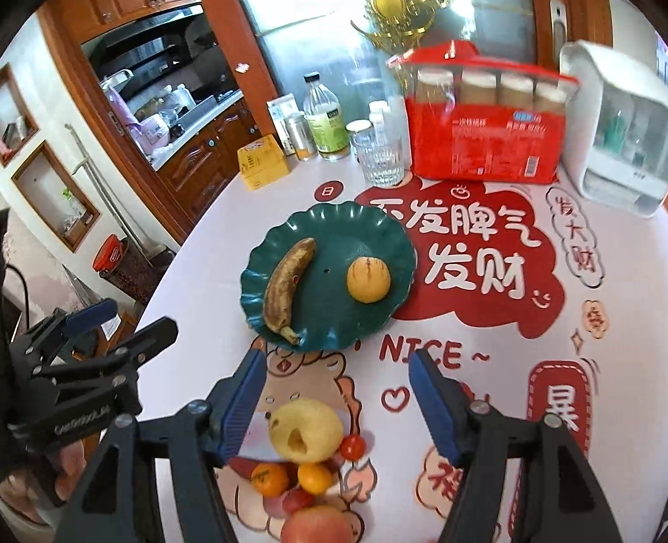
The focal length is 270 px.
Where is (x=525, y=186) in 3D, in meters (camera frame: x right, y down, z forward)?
(0.348, -0.160, 0.386)

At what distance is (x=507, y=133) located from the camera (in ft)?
1.046

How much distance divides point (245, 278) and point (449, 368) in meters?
0.297

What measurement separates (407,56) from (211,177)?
140.8 cm

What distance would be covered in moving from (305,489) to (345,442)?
0.219ft

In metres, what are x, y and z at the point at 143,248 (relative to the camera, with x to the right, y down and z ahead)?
(-1.089, -0.144, 1.268)

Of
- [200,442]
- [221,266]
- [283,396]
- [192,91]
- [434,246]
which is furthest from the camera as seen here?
[192,91]

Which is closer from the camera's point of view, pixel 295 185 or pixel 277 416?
pixel 277 416

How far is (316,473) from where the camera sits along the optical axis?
20.6 centimetres

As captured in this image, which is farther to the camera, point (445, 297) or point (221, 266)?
point (221, 266)

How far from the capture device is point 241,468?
0.243m

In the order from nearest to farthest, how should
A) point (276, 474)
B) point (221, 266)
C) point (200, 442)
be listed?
point (200, 442)
point (276, 474)
point (221, 266)

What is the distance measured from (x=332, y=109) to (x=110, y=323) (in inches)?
56.13

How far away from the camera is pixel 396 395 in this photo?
259mm

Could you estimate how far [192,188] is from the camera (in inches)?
50.96

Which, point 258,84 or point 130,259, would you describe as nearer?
point 258,84

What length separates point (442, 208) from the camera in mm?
401

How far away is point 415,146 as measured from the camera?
409 millimetres

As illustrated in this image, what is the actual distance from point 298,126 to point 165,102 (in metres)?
1.286

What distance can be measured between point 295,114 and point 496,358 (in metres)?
0.584

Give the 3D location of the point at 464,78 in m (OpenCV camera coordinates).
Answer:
(0.189, -0.287, 0.290)

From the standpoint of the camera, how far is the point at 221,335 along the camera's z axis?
36.5 centimetres

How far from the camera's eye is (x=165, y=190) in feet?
3.477
